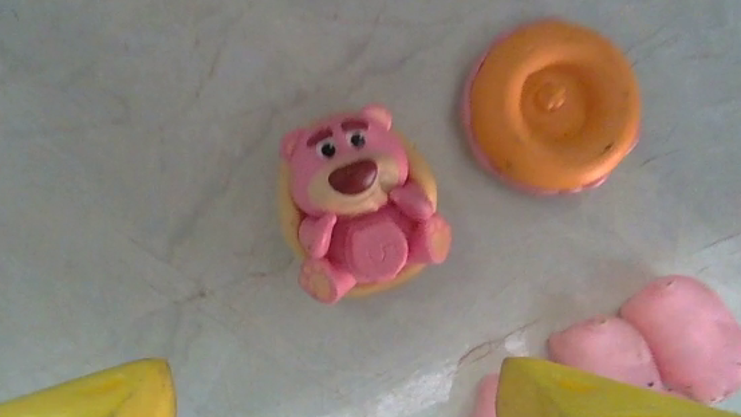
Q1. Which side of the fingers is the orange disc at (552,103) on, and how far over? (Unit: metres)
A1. Estimate: 0.073 m right.

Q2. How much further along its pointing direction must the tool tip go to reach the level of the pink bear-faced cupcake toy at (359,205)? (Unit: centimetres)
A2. 6.7 cm or so.

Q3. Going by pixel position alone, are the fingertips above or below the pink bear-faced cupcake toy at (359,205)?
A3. In the frame, the fingertips are below the pink bear-faced cupcake toy at (359,205).

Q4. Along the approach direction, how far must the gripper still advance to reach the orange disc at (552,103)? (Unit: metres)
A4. Approximately 0.100 m.

